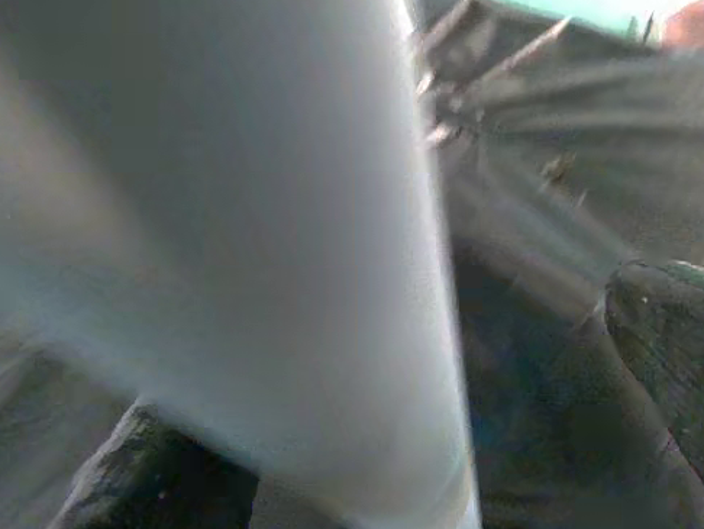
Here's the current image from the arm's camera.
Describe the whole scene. A large, blurry, pale grey-white object fills much of the left and middle of the view. Behind it is a creased dark grey surface that looks like sheeting or fabric, with dark shapes at the lower left and right edges. A bit of pale green and a reddish patch show at the top right.
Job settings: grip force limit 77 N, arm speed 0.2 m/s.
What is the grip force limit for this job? 77 N
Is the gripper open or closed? It looks open
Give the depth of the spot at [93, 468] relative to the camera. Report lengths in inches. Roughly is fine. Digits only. 3
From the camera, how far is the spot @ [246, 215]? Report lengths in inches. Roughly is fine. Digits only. 3
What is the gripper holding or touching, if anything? A large, smooth, pale object is very close and lies between the dark shapes at the edges, but it isn't clear whether they are touching it.
